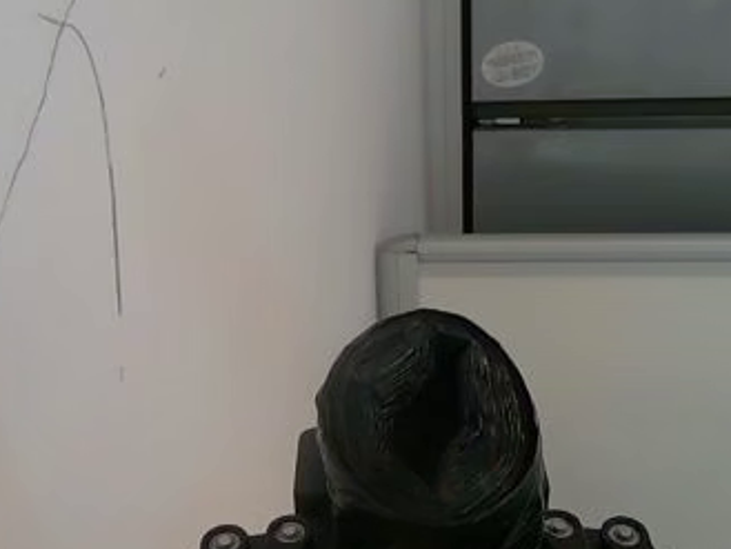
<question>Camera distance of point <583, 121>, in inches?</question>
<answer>Maybe 45.3 inches.</answer>
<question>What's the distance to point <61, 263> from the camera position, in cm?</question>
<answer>Looks like 29.9 centimetres.</answer>
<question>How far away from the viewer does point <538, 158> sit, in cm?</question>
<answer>116.5 centimetres.</answer>
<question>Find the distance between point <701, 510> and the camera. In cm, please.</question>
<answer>83.7 centimetres or so.</answer>
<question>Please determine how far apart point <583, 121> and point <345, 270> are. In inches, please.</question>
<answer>My estimate is 22.3 inches.</answer>
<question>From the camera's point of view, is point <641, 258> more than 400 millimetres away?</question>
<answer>yep</answer>
